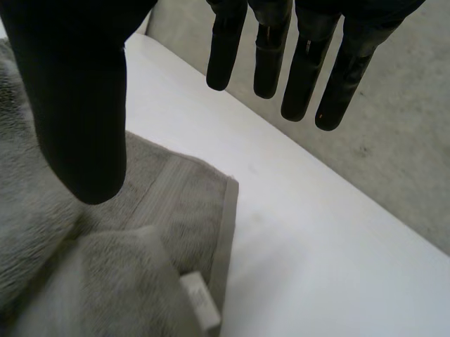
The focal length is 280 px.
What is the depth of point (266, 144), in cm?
58.1
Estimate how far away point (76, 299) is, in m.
0.185
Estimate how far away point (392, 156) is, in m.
0.557
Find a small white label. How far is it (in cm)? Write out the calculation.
Pixel: (200, 298)
Endpoints: (191, 305), (211, 297)
Span in the image = √((211 − 191)² + (305 − 297)²) = 22 px
True span ≈ 1.7 cm
Depth = focal length × true span / span in the image = 280 × 1.7 / 22 = 21.6 cm
